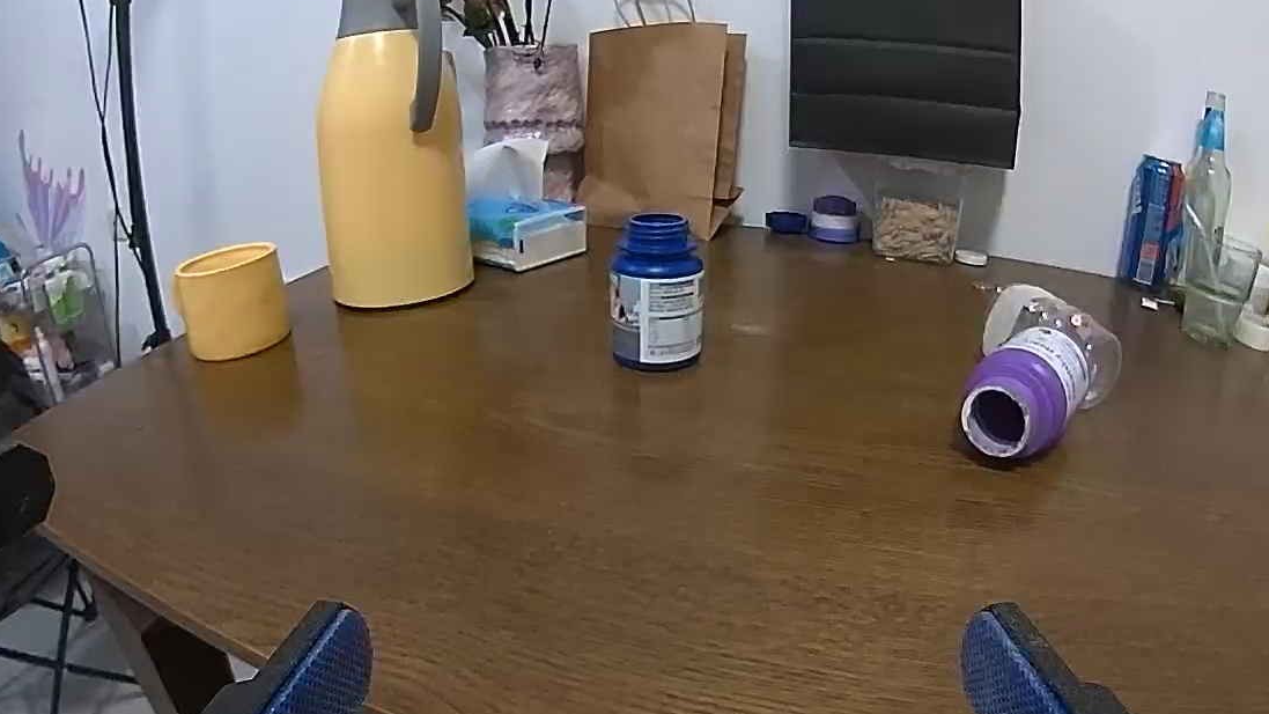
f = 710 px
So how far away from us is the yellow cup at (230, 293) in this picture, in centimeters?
about 49.0 centimeters
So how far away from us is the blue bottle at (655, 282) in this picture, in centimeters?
about 45.9 centimeters
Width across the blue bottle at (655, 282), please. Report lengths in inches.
about 2.4 inches
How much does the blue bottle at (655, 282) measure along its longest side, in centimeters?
about 10.6 centimeters
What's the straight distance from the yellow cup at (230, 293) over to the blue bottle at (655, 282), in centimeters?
about 34.4 centimeters
